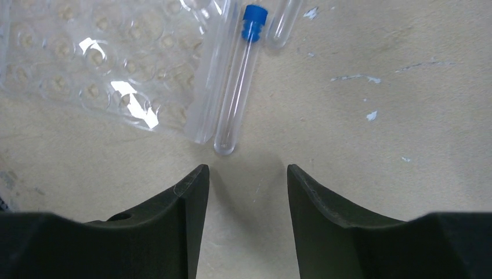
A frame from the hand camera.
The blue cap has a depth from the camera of 136 millimetres.
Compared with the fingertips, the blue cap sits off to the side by 4 millimetres to the right.
